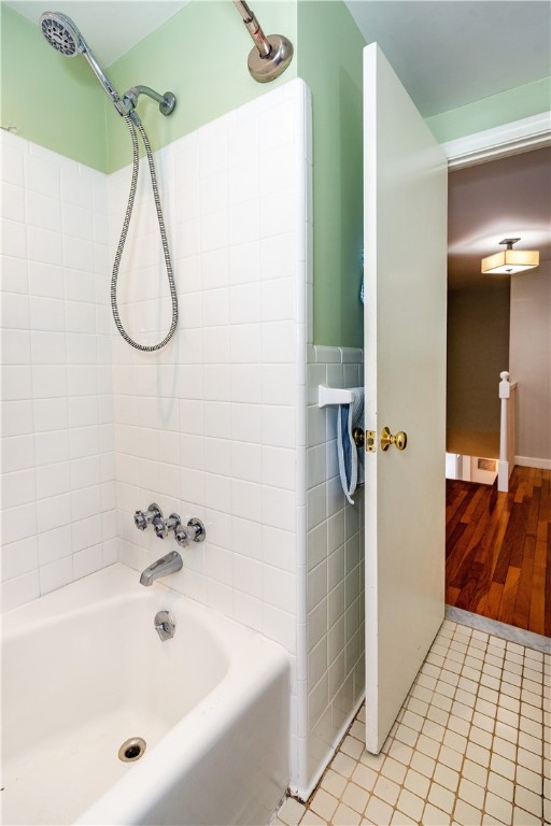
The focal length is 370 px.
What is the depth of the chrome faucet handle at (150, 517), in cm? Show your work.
Opposite edges: (134, 524), (162, 511)
Actual size ≈ 10.3 cm
Size in the image = √((162 − 134)² + (524 − 511)²) = 31 px
Depth = focal length × actual size / size in the image = 370 × 10.3 / 31 = 122.9 cm
